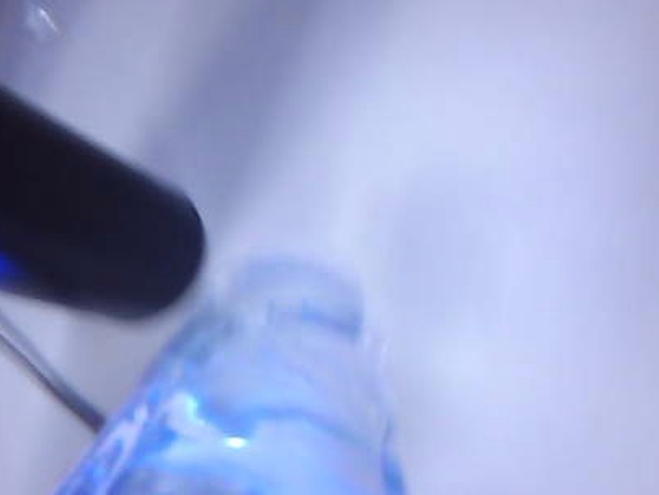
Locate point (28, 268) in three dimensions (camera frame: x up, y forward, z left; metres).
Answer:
(-0.007, 0.236, 0.098)

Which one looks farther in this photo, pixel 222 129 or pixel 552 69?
pixel 222 129

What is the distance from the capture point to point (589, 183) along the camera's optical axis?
0.273 metres

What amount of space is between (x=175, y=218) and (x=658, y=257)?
179mm

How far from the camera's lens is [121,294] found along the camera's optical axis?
28.0 cm

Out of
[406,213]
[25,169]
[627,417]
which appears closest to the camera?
[25,169]

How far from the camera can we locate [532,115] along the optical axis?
0.935 ft

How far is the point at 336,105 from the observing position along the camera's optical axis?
0.313 m

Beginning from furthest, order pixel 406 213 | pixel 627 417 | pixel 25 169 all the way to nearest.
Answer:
1. pixel 406 213
2. pixel 627 417
3. pixel 25 169

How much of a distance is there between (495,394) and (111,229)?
0.488 feet

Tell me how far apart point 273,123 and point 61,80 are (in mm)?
124

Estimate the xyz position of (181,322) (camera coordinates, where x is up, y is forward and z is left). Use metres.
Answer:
(-0.032, 0.316, 0.064)

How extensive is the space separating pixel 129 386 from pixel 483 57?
7.91 inches

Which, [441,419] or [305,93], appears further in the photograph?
[305,93]

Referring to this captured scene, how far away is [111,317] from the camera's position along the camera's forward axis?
302 mm

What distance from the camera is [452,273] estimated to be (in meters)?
0.283

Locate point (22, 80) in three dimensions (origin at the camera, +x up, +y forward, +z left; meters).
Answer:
(0.086, 0.377, 0.159)

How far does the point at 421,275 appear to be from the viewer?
0.942ft

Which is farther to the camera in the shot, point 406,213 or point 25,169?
point 406,213

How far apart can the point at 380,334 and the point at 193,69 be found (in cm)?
15.3

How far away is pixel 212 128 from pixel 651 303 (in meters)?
0.191

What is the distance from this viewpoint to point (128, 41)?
358 mm

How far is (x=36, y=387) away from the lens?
33.4 cm
